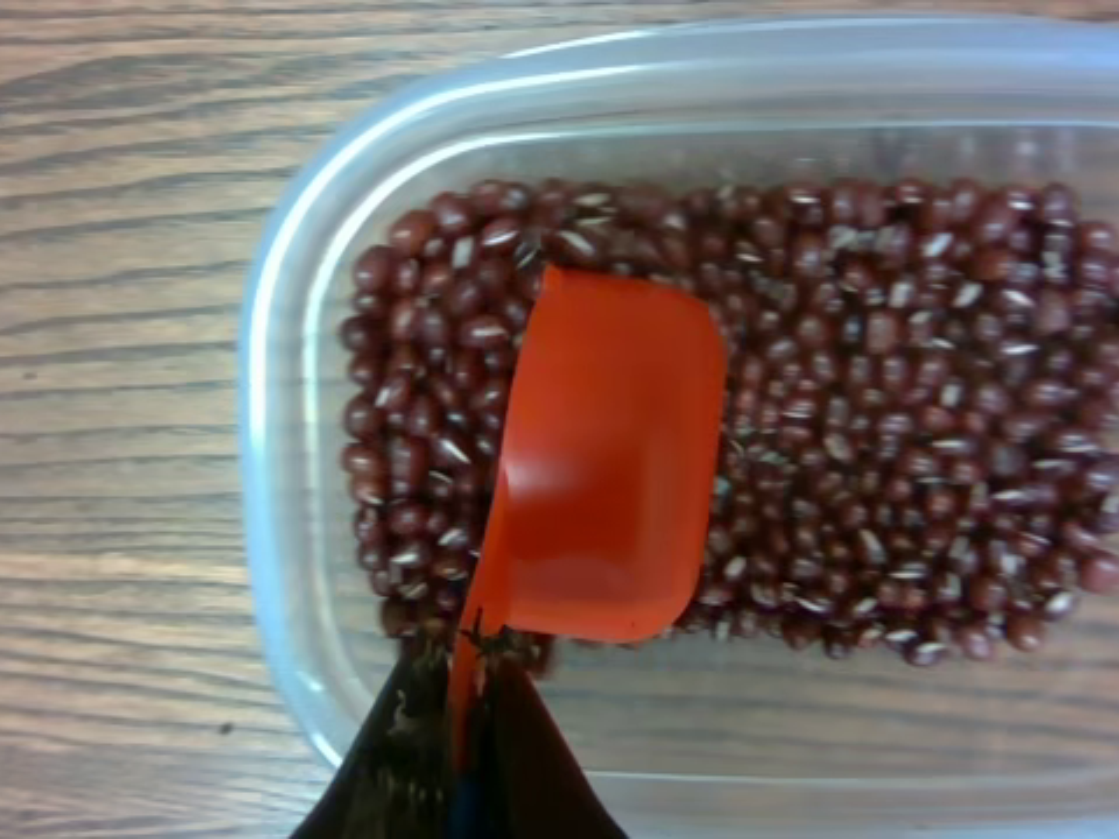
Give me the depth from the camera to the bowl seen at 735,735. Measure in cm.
18.5 cm
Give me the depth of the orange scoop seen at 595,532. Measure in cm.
11.1 cm
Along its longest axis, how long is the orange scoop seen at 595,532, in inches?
2.2 in
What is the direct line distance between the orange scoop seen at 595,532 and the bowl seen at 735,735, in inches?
4.2 in
